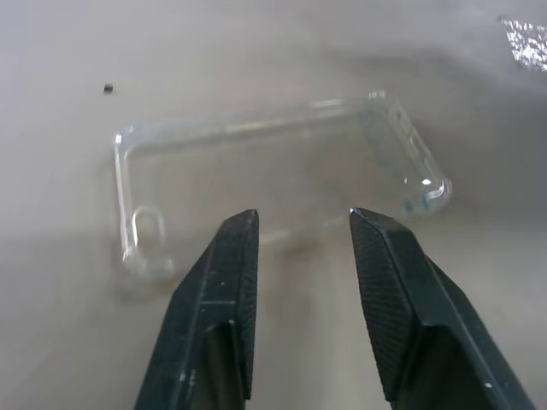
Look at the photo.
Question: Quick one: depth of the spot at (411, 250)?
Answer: about 2.9 inches

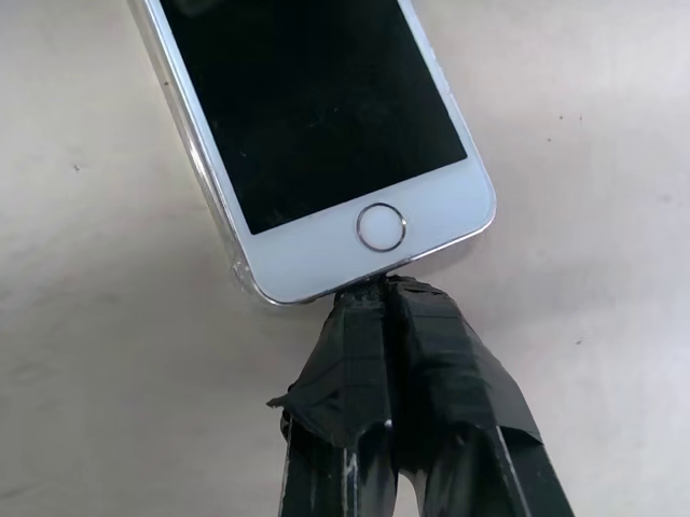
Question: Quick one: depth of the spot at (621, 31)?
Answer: about 5.2 inches

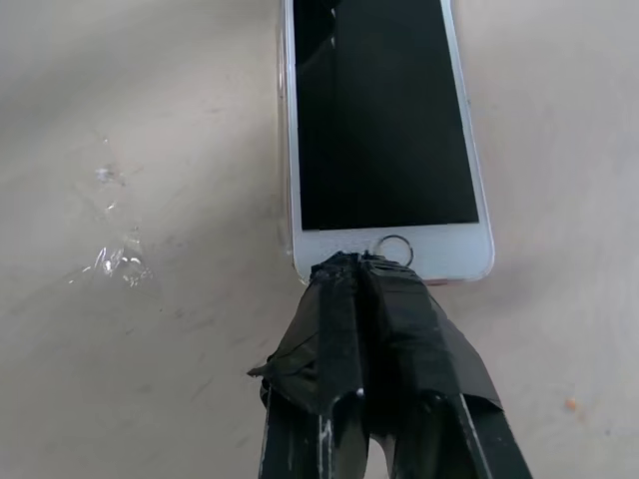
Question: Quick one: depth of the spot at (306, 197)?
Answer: about 4.3 inches

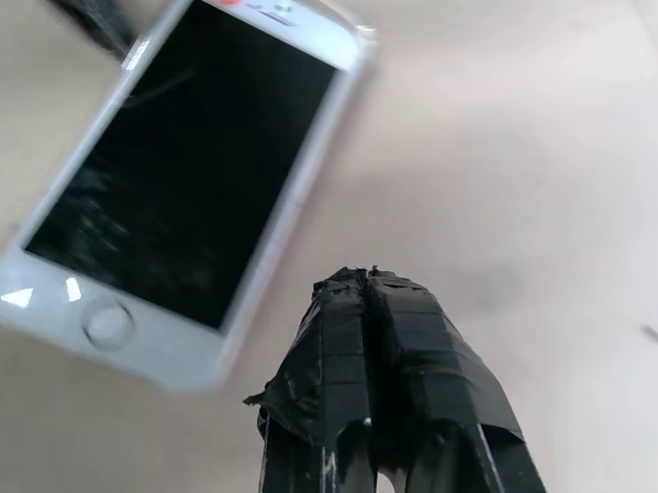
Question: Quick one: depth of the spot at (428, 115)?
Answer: about 6.3 inches

